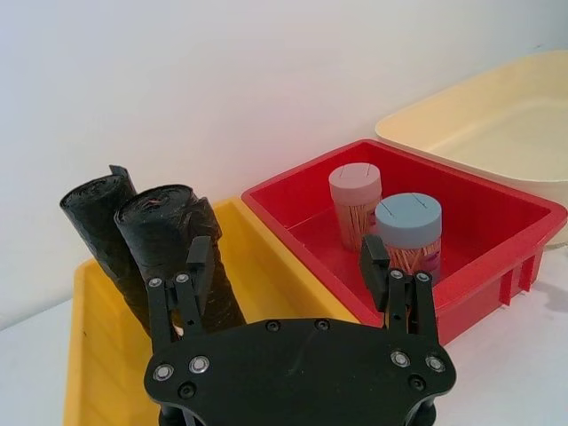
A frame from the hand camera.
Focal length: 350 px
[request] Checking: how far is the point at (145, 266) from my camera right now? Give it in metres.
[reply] Roughly 0.201 metres.
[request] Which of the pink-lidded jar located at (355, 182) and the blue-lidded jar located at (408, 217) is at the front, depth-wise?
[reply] The blue-lidded jar.
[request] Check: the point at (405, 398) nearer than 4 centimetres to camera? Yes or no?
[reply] No.
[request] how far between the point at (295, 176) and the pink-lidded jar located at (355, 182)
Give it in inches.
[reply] Roughly 3.8 inches.
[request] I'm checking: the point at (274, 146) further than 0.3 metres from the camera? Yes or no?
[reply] Yes.
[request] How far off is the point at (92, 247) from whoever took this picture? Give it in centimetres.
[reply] Roughly 24.8 centimetres.
